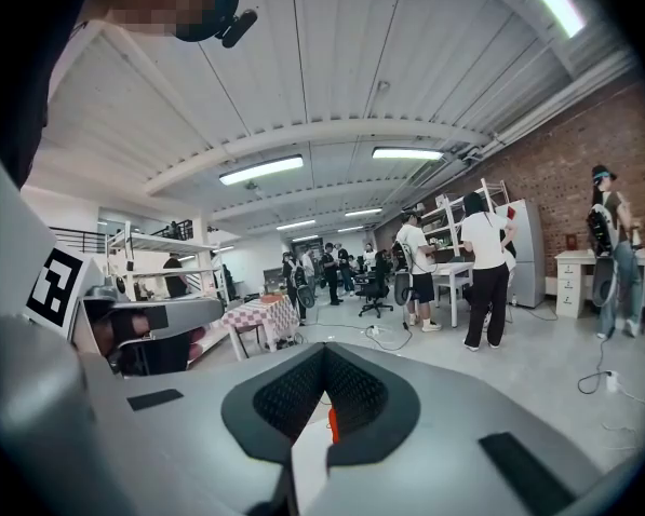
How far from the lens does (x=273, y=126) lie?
1614mm

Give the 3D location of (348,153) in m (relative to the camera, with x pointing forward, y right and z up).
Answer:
(2.398, 0.413, 1.714)

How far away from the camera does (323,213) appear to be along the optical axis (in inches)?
197.77

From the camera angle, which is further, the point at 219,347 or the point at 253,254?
the point at 253,254

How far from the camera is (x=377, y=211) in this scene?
472.2 centimetres

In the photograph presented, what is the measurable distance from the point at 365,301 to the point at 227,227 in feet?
13.692

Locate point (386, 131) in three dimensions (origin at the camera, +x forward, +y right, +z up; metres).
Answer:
(1.701, 0.800, 1.634)

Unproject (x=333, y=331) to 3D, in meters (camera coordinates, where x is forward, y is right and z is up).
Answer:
(2.434, 0.166, -1.171)

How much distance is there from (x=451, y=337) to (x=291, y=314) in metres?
2.111

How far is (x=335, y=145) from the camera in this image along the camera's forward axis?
215.1cm

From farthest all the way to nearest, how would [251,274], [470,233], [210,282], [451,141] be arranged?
1. [251,274]
2. [210,282]
3. [451,141]
4. [470,233]

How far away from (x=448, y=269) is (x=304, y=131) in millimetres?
2449

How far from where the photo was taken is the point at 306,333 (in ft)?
8.428

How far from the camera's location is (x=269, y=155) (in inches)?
84.18

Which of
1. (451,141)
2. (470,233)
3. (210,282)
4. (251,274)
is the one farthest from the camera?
(251,274)

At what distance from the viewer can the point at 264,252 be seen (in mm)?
5332

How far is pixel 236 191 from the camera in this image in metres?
2.894

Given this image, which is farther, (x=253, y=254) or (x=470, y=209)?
(x=253, y=254)

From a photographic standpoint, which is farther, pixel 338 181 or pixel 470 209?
pixel 338 181

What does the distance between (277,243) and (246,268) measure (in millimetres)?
1349

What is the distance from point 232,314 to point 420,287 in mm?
2223

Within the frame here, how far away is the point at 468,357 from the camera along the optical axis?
3.501 feet

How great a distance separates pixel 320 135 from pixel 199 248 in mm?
2685
